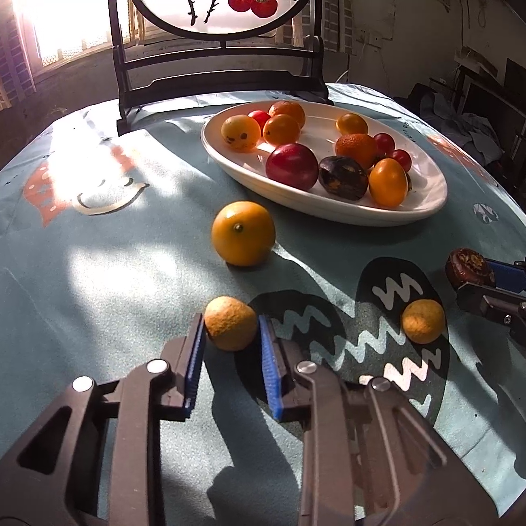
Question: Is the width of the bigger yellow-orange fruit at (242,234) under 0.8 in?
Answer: no

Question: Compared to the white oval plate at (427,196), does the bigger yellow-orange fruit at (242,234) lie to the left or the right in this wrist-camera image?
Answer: left

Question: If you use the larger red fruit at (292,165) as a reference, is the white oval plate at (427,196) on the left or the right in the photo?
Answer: right

